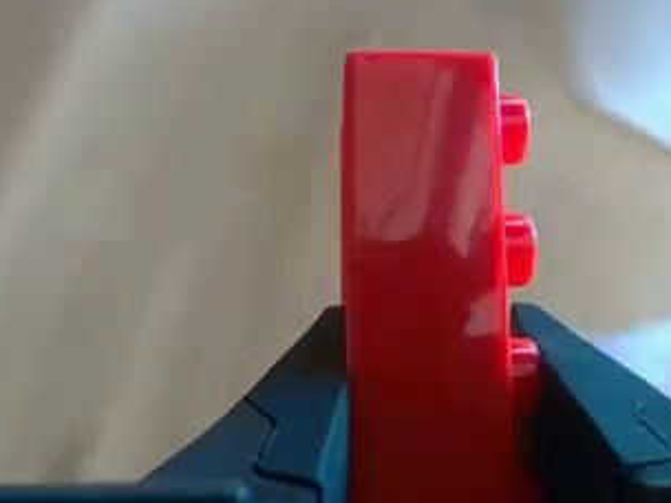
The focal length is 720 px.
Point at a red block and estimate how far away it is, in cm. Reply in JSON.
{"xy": [427, 303], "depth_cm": 8.5}
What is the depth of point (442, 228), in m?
0.087
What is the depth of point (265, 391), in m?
0.077
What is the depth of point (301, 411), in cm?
7.2
